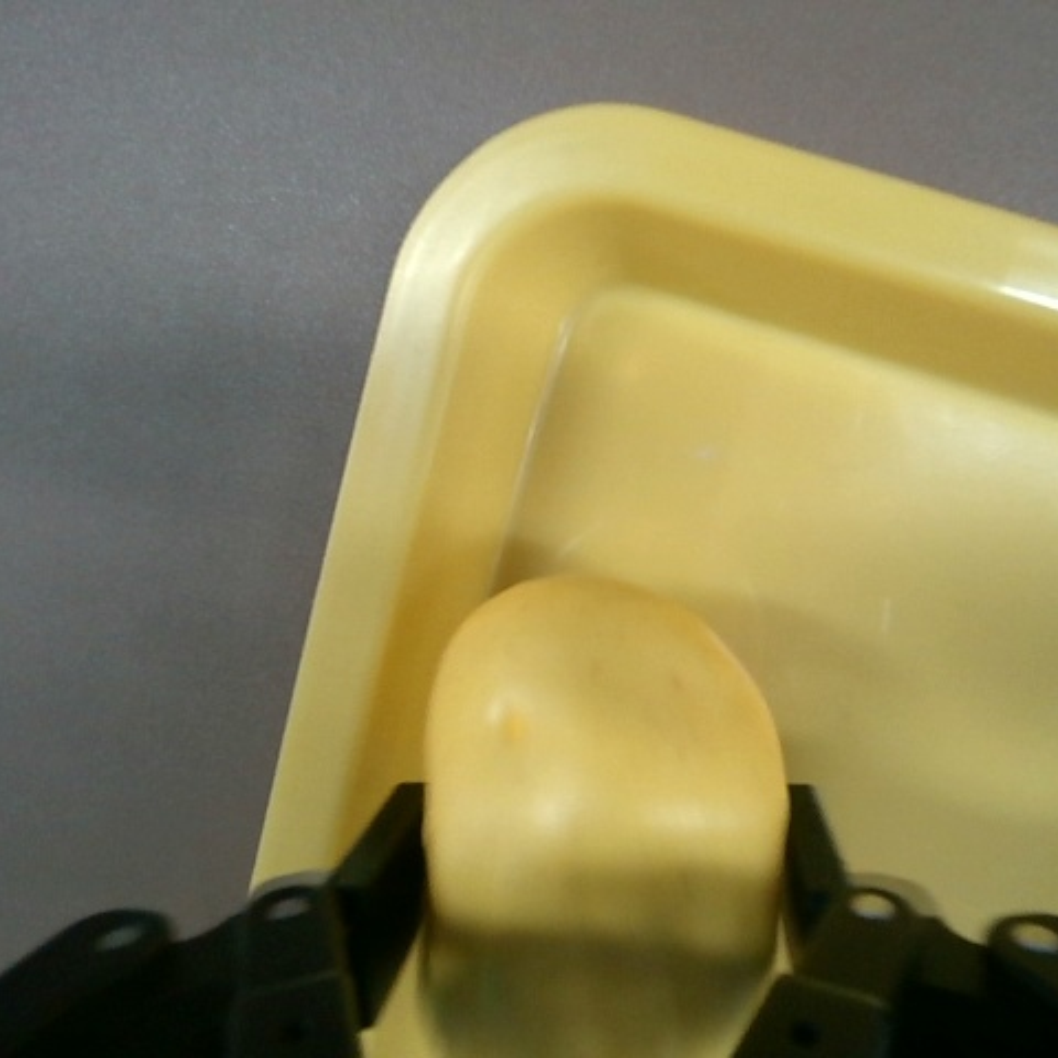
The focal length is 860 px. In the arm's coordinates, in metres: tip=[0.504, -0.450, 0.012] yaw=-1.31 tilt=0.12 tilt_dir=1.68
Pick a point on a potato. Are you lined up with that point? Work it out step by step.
Potato: pixel (605, 838)
Where the gripper would land: (605, 861)
Error right in the picture ≈ 0.007 m
Error up in the picture ≈ 0.020 m
Picture right, in the arm's axes = (cos(yaw), sin(yaw)) = (cos(-1.31), sin(-1.31)) = (0.258, -0.966)
Picture up, in the arm's axes = (-sin(yaw), cos(yaw)) = (0.966, 0.258)
Move = error right · picture right + error up · picture up = 0.007 · (0.258, -0.966) + 0.020 · (0.966, 0.258) = (0.021, -0.002) m
Target = tip + move = (0.504, -0.450) + (0.021, -0.002) = (0.525, -0.452) m
Distance to move = √(0.021² + (-0.002)²) = 0.021 m
Lined up (within 0.02 m)? 0.021 ≥ 0.02, so no
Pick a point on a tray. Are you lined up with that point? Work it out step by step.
Tray: pixel (997, 479)
Where the gripper would land: (605, 861)
Error right in the picture ≈ 0.078 m
Error up in the picture ≈ 0.072 m
Picture right, in the arm's axes = (cos(yaw), sin(yaw)) = (cos(-1.31), sin(-1.31)) = (0.258, -0.966)
Picture up, in the arm's axes = (-sin(yaw), cos(yaw)) = (0.966, 0.258)
Move = error right · picture right + error up · picture up = 0.078 · (0.258, -0.966) + 0.072 · (0.966, 0.258) = (0.090, -0.057) m
Target = tip + move = (0.504, -0.450) + (0.090, -0.057) = (0.594, -0.507) m
Distance to move = √(0.090² + (-0.057)²) = 0.107 m
Lined up (within 0.02 m)? 0.107 ≥ 0.02, so no
